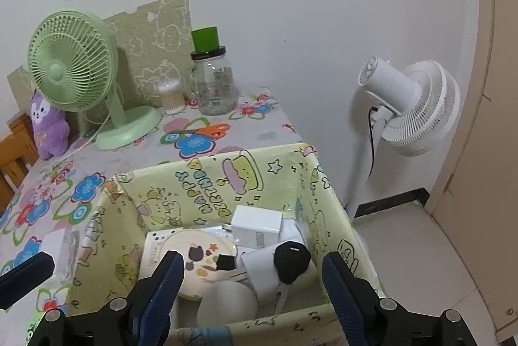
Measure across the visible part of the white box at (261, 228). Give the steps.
Real size ≈ 4.5 cm
Opposite edges: (231, 223), (280, 232)
Size in pixels = √((280 − 231)² + (232 − 223)²) = 50 px
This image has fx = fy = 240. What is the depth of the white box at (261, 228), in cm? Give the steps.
Depth = focal length × real size ÷ size in pixels = 240 × 4.5 ÷ 50 = 21.6 cm
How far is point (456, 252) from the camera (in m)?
0.898
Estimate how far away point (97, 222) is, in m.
0.172
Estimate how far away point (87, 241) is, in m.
0.154
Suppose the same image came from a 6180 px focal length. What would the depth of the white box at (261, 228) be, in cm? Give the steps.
Depth = focal length × real size ÷ size in pixels = 6180 × 4.5 ÷ 50 = 556.2 cm
